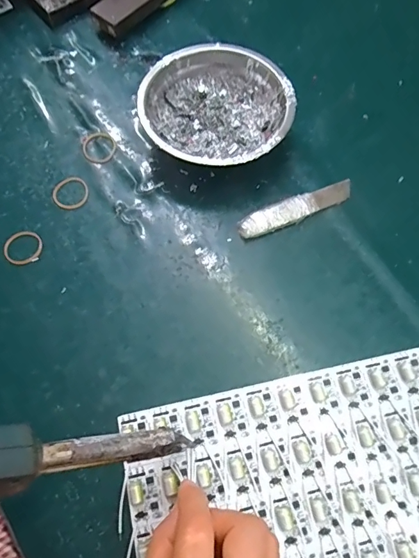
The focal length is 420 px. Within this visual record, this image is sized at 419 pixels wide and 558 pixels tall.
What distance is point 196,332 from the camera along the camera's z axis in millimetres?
316

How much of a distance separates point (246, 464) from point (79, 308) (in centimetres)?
16.6

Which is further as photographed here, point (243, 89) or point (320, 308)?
point (243, 89)

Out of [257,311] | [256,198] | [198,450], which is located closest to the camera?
[198,450]

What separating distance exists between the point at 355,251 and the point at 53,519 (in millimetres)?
291

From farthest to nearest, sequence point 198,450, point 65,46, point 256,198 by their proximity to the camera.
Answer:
point 65,46, point 256,198, point 198,450

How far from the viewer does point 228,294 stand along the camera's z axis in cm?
32.7

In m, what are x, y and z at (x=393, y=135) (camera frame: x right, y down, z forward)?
(0.167, -0.130, 0.382)

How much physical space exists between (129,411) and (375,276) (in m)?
0.21

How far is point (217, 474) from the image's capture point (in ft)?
0.92

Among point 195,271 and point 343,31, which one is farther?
point 343,31

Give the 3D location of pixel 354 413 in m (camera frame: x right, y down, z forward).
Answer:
(0.102, 0.095, 0.295)

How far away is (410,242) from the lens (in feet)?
1.13

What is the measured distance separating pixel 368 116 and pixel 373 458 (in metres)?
0.30

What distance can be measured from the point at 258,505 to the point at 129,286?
0.18 meters

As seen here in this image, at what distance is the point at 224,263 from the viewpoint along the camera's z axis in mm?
337

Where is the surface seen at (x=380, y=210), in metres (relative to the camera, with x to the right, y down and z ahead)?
(0.145, -0.058, 0.356)

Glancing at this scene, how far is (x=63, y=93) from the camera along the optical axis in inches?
15.65

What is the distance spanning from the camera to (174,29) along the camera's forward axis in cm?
43.0

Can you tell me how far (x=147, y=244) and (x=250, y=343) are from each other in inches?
4.52

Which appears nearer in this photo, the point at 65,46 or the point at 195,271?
the point at 195,271

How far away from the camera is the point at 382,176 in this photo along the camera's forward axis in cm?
36.8

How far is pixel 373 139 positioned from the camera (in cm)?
38.3
